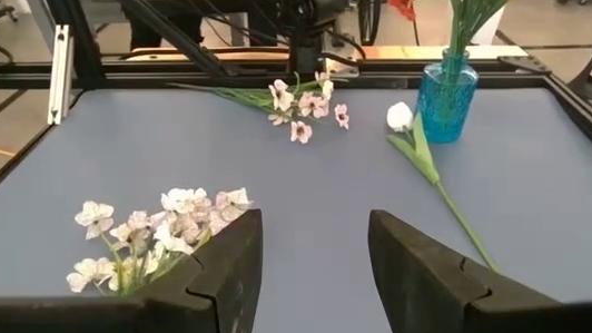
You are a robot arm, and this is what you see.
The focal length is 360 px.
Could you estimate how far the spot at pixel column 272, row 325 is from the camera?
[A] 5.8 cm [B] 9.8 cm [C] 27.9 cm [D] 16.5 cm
C
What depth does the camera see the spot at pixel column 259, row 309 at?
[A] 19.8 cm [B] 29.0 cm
B
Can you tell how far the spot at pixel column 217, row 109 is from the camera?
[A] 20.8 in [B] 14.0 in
A
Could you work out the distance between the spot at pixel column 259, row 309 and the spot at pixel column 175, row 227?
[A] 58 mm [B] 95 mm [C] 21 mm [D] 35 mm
B
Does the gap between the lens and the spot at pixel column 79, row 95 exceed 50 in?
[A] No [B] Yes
A
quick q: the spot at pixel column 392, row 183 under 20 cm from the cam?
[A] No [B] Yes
A
